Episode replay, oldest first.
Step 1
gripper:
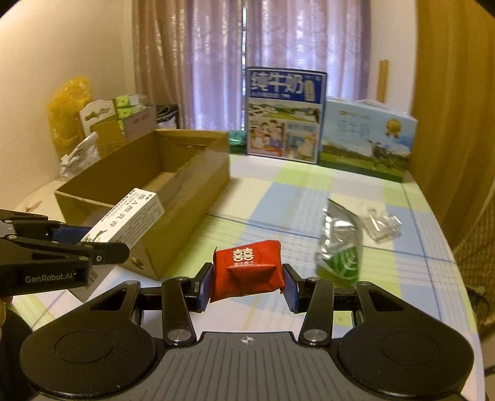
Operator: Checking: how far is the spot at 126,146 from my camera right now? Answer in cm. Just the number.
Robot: 45.6
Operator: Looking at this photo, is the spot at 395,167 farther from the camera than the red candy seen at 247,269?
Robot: yes
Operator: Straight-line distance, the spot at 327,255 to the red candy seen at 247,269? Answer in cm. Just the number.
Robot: 22.2
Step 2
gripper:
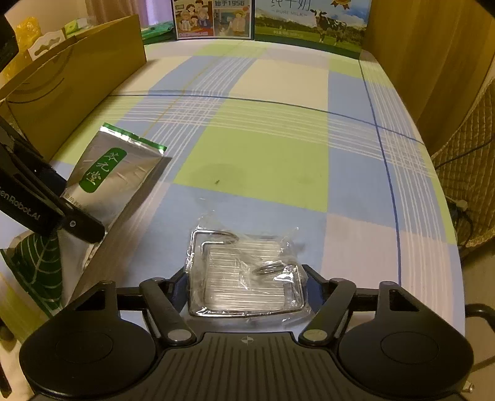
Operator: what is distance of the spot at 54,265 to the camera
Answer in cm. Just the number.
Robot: 12.8
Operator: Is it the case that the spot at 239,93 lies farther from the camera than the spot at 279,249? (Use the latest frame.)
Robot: yes
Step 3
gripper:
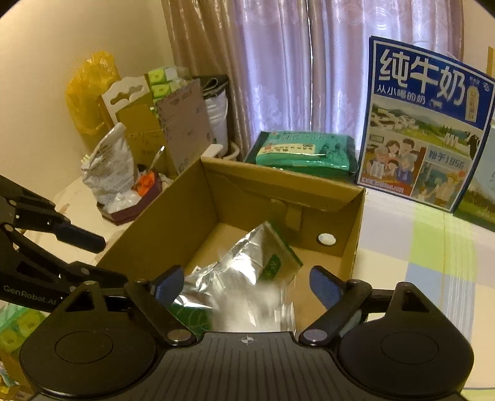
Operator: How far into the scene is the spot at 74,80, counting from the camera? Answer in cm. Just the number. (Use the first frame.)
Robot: 105.5
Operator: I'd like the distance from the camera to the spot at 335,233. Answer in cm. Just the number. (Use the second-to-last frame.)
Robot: 18.2
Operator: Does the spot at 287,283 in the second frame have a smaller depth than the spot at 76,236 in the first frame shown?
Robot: yes
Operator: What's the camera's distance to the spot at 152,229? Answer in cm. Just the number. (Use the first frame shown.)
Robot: 28.6
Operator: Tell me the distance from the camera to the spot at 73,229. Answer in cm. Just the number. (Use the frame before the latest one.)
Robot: 12.9
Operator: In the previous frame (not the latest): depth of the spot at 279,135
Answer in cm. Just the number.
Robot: 25.1
